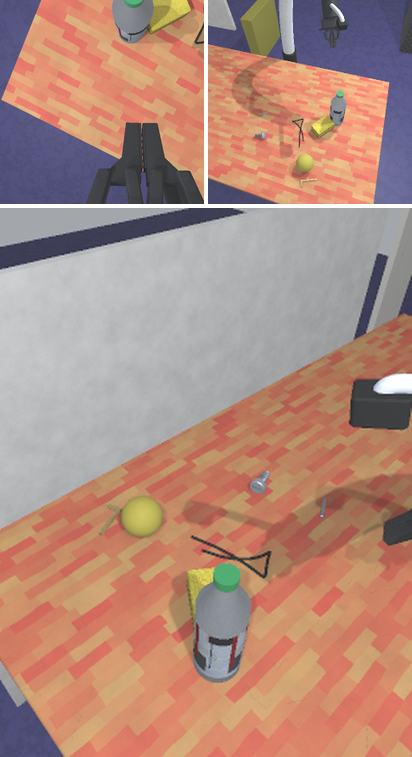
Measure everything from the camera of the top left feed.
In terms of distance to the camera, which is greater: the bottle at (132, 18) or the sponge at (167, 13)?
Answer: The sponge.
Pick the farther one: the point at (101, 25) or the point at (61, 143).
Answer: The point at (61, 143).
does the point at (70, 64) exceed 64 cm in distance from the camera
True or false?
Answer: False.
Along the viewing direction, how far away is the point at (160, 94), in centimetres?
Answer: About 42.6 cm.
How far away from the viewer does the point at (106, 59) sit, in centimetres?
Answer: About 43.0 cm.
